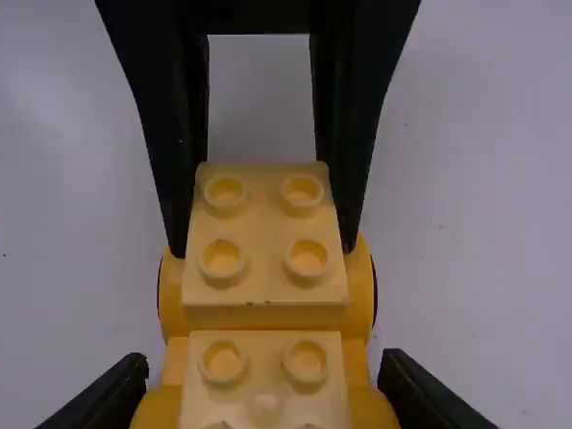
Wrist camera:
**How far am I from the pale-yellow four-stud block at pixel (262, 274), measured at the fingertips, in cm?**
I'd put it at 3.1cm.

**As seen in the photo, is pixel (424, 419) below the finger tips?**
Yes.

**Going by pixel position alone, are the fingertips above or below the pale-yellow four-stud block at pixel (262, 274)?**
The fingertips appear below the pale-yellow four-stud block at pixel (262, 274) in the picture.

